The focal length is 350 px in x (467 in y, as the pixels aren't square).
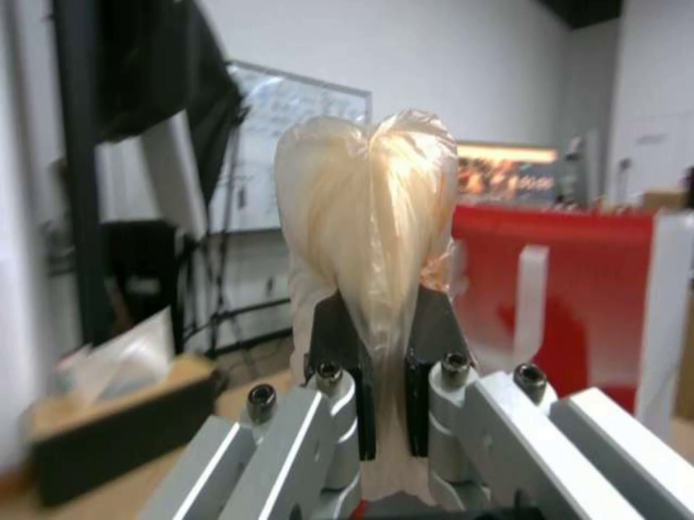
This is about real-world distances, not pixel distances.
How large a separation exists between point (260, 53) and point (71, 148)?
196.7 centimetres

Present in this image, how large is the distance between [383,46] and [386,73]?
0.160 meters

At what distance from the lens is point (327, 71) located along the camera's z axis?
2663 millimetres

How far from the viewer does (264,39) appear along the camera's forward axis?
7.713 ft

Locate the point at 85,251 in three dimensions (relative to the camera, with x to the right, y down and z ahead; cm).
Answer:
(-46.8, -1.8, 63.3)

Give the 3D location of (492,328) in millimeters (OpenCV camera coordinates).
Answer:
(188, 61, 452)

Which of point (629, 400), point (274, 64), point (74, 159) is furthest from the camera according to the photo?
point (274, 64)

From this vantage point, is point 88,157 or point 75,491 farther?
point 88,157

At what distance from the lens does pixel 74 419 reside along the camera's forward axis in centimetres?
45.0

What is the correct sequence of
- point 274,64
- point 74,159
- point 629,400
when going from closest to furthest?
point 629,400
point 74,159
point 274,64

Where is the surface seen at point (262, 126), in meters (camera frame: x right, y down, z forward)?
(-0.557, -0.698, 2.378)

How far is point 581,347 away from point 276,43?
2.458 meters

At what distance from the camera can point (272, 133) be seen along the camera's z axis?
2422 millimetres

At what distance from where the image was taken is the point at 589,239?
0.374m

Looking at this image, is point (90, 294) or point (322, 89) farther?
point (322, 89)

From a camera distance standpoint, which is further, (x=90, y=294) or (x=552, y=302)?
(x=90, y=294)

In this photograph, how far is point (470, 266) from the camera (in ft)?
1.516

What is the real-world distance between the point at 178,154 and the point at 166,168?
0.357 feet

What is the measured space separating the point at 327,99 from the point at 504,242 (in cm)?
241.9

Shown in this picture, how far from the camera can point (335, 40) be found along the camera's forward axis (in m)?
2.681

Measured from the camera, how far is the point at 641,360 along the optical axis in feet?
1.169

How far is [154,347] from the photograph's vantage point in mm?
547

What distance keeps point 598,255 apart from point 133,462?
627 mm
